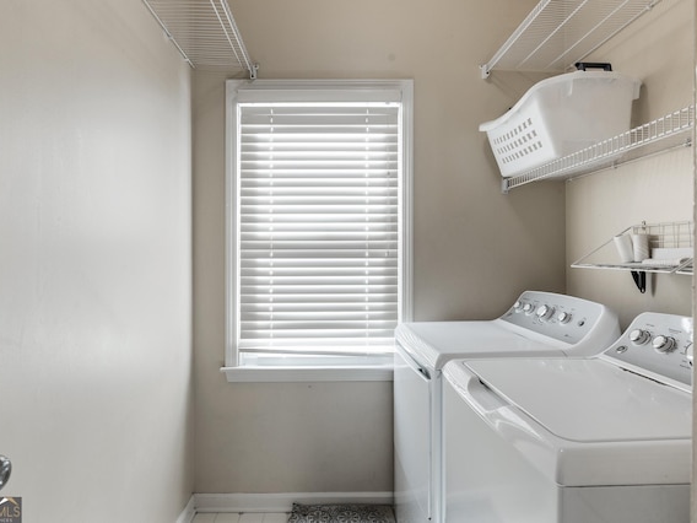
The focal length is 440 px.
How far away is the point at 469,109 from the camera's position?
87.2 inches

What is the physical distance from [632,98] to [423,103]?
2.93 ft

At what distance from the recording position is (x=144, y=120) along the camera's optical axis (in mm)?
1562

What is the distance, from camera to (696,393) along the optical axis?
55 centimetres

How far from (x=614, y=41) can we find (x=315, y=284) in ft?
5.50

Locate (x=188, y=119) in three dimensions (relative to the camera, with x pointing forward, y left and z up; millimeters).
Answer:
(2077, 767, 678)

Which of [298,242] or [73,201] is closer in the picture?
[73,201]

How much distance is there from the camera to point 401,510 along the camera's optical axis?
1928mm

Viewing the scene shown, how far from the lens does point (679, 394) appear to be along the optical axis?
1.06 metres

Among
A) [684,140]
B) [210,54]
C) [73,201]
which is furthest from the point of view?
[210,54]

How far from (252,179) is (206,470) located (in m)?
1.48

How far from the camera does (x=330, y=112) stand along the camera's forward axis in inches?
86.7

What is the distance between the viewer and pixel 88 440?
3.88 ft

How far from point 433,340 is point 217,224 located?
47.6 inches

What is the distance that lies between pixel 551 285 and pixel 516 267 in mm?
202

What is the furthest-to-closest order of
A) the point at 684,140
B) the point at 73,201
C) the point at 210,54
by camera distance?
the point at 210,54
the point at 684,140
the point at 73,201

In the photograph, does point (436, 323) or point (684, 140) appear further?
point (436, 323)

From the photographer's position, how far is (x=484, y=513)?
1028mm

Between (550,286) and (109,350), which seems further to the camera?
(550,286)

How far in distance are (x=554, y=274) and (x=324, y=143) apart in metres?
1.34

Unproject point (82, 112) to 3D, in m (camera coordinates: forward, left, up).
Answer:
(1.16, 0.72, 0.40)

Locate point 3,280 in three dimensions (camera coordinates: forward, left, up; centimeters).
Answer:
(87, 70, -4)

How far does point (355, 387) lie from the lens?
87.1 inches
